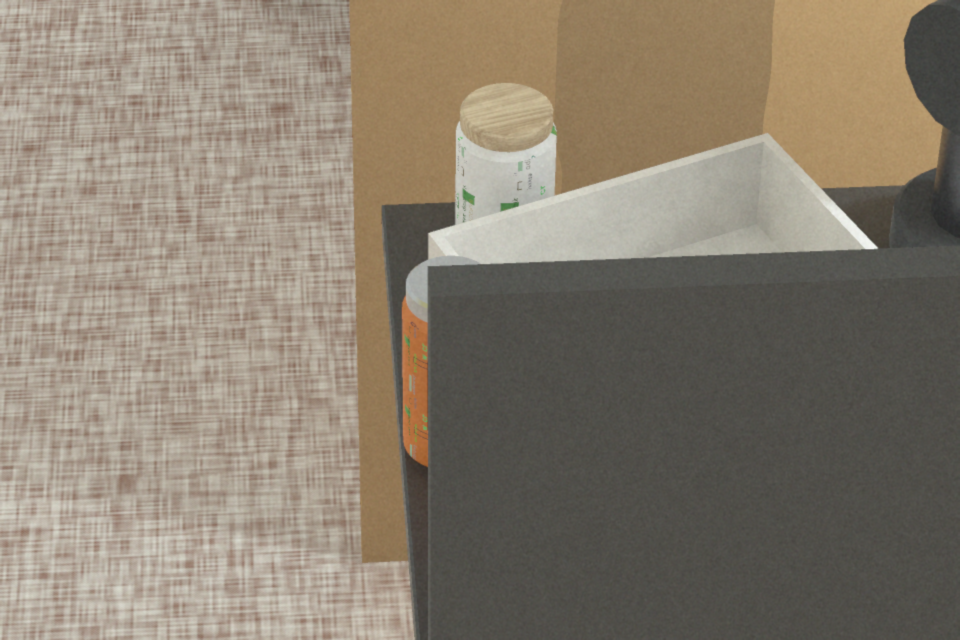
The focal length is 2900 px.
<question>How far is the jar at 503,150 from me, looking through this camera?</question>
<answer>1.94 m</answer>
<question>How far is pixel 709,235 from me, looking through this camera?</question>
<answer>2.03 m</answer>
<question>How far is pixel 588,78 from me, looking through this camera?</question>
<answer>2.40 m</answer>
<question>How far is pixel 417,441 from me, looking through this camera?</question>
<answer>1.84 m</answer>
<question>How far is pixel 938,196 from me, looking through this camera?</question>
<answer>1.99 m</answer>
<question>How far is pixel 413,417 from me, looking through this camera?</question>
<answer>1.83 m</answer>
